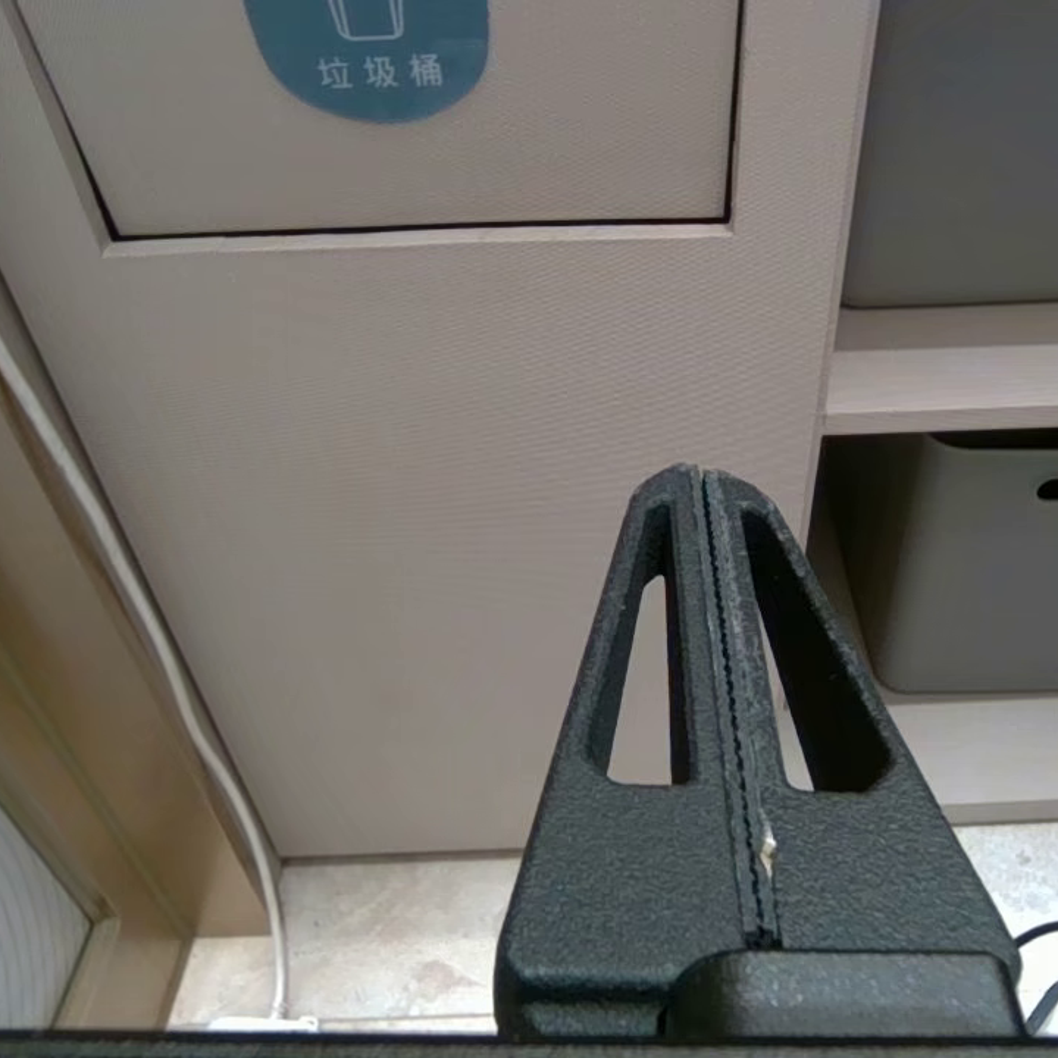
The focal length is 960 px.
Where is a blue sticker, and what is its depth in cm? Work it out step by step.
Pixel: (376, 60)
Edges: (266, 61), (485, 61)
Size in the image = 485 − 266 = 219 px
True size ≈ 9.5 cm
Depth = focal length × true size / size in the image = 960 × 9.5 / 219 = 41.6 cm
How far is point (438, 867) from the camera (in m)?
0.851
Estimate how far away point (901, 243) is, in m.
0.616
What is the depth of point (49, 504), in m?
0.503
